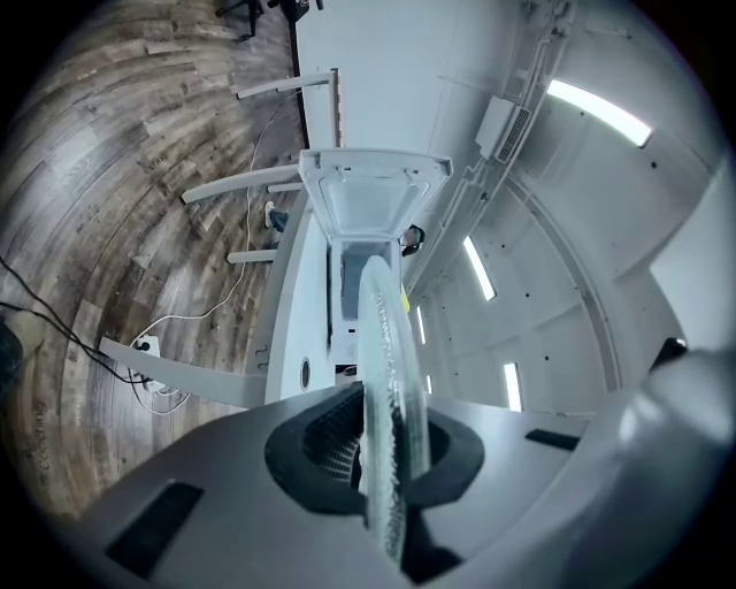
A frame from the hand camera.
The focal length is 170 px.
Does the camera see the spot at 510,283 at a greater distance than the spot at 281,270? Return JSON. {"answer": true}
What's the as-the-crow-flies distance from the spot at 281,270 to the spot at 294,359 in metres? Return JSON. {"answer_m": 0.17}
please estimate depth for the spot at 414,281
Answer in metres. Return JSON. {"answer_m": 5.24}
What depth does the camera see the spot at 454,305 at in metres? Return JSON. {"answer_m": 4.40}
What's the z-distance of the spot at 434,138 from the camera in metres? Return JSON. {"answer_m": 2.24}
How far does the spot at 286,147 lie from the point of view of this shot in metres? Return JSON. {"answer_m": 1.56}
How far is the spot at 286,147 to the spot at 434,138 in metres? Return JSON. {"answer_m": 2.37}
